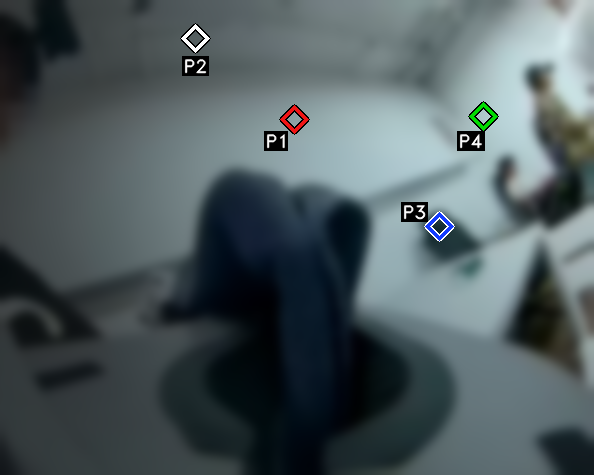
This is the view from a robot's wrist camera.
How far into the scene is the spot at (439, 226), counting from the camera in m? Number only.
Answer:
1.68
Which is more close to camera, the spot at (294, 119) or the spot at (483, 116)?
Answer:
spot at (294, 119)
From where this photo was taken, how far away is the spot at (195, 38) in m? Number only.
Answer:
1.34
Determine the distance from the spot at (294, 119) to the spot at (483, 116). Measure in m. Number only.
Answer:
2.91
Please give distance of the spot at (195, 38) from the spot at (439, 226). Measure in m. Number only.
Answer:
2.54
